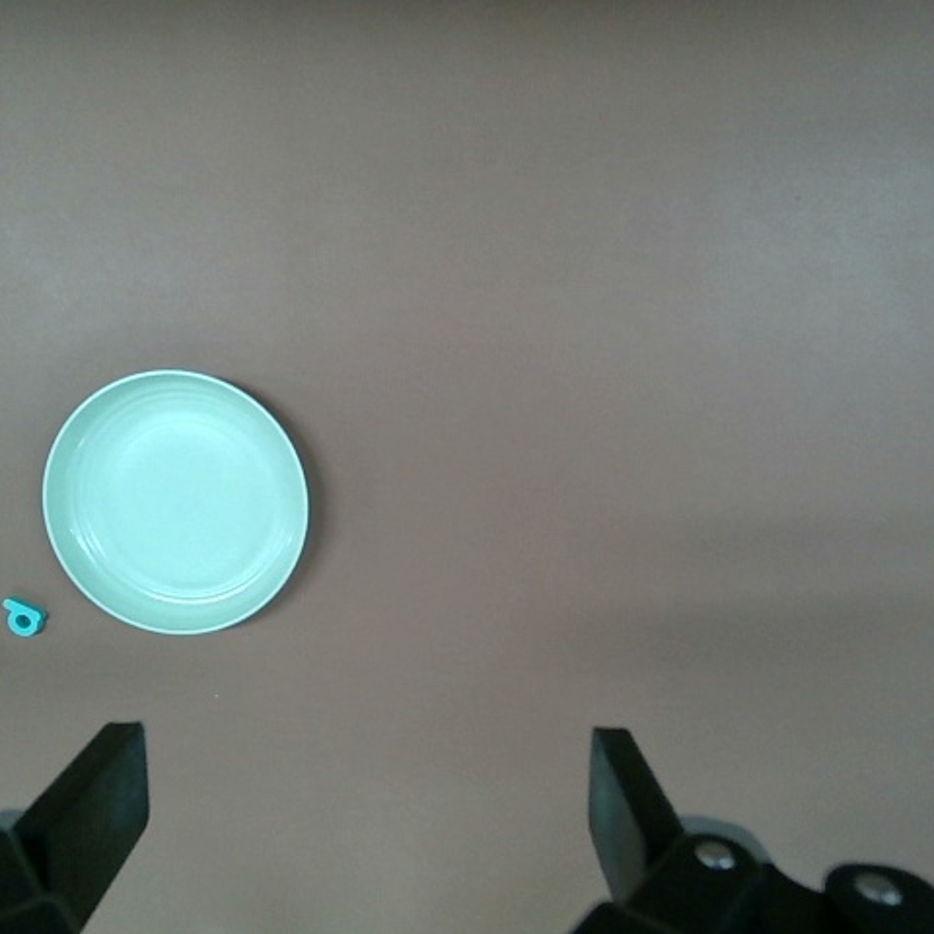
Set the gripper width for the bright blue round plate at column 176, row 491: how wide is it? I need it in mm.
My estimate is 200 mm.
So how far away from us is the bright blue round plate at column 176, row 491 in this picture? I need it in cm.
I'd say 57.4 cm.
